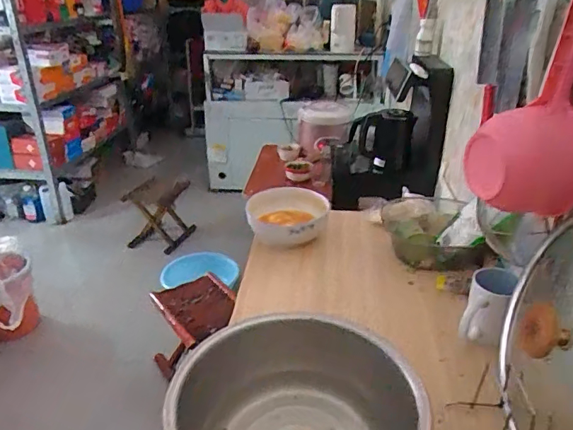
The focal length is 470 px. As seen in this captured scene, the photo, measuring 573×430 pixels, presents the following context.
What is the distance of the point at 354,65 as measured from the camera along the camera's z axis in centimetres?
258.0

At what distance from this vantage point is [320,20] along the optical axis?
102.55 inches

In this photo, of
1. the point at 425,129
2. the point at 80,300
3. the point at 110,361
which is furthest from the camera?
the point at 80,300

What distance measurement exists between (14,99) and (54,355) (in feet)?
4.775

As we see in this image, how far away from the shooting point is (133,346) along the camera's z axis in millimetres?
2351

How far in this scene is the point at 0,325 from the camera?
161.9 centimetres

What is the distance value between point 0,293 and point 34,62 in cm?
123.4

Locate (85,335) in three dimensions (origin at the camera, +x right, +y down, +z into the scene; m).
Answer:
(-0.722, 0.434, 1.698)

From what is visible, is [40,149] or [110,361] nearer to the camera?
[110,361]

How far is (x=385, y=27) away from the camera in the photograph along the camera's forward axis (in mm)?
2303

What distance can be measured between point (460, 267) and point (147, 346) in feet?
6.074

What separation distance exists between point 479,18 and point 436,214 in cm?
47.4

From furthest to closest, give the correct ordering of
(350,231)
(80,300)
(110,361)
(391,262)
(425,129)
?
(80,300) → (110,361) → (425,129) → (350,231) → (391,262)

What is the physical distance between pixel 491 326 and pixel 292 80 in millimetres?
2156

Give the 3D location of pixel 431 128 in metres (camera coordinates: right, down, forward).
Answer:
(0.433, -0.259, 1.411)

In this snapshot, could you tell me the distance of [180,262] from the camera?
7.175 feet

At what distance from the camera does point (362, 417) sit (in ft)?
1.982

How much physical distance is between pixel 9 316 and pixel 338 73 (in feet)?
6.399

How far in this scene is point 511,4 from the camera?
88.6 cm

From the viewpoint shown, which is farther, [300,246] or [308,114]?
[308,114]

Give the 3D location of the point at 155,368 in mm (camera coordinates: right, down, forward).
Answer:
(-439, 518, 1589)

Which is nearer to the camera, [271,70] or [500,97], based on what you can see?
[500,97]

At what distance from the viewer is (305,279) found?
0.941 meters
